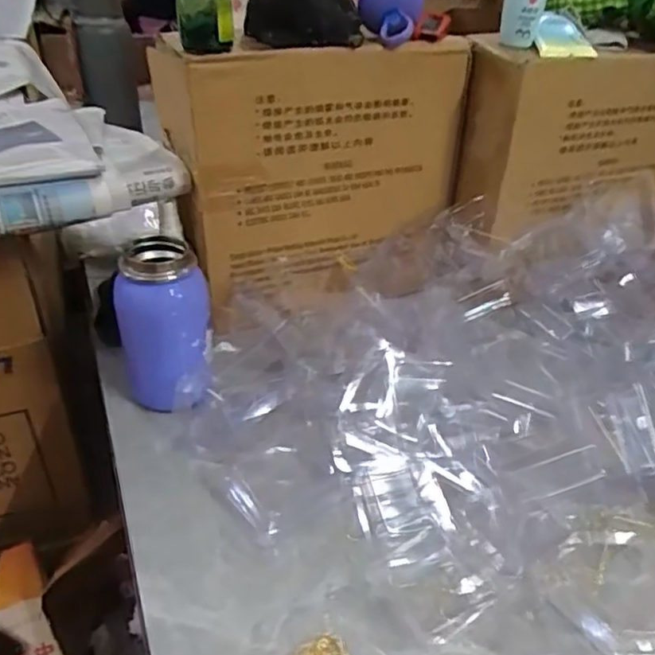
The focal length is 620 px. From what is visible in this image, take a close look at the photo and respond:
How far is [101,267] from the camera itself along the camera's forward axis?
2.538 feet

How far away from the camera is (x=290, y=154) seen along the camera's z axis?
1.937ft

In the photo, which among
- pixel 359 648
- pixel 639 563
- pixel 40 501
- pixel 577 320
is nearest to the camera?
pixel 359 648

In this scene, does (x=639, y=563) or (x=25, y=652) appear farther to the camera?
(x=25, y=652)

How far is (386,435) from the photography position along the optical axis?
0.513 meters

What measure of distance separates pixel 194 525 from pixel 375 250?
0.359 m

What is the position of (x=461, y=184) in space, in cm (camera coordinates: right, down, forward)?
(14.4, -15.3, 66.3)

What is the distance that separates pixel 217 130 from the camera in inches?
21.42

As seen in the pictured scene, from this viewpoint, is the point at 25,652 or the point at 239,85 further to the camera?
the point at 25,652

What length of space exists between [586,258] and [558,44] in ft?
0.721

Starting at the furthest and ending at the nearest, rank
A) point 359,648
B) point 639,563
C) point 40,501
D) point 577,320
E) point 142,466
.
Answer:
point 40,501, point 577,320, point 142,466, point 639,563, point 359,648

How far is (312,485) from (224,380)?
0.438 ft

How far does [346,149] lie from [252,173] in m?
0.099

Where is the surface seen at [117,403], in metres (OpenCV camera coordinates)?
(-0.187, 0.068, 0.562)

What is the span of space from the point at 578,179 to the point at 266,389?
1.360ft

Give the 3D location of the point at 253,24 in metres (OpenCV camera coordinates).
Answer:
(-0.065, -0.268, 0.561)

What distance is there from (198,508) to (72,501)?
1.323 ft

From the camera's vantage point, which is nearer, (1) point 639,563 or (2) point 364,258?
(1) point 639,563

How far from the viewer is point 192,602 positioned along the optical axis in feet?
1.342

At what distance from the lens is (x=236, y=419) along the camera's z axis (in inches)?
21.19

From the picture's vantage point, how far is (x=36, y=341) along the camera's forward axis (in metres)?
0.661

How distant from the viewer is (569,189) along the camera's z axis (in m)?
0.675

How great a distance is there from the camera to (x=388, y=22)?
583mm
